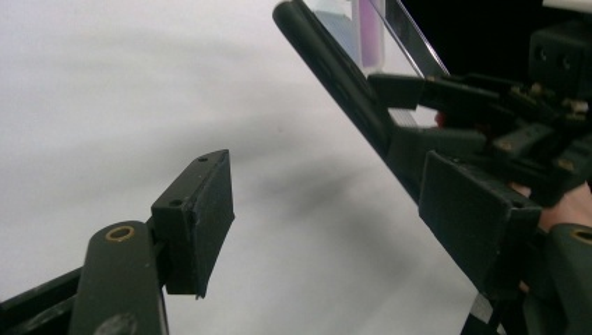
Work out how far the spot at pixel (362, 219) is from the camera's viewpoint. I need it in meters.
0.282 meters.
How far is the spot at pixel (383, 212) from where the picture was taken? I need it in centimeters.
30.7 centimeters.
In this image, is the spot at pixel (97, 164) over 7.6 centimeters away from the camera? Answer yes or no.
Yes.
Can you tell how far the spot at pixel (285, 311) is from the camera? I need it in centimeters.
19.6 centimeters.
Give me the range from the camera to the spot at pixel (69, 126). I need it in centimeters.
16.8 centimeters.
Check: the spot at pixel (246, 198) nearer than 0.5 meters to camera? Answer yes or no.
Yes.
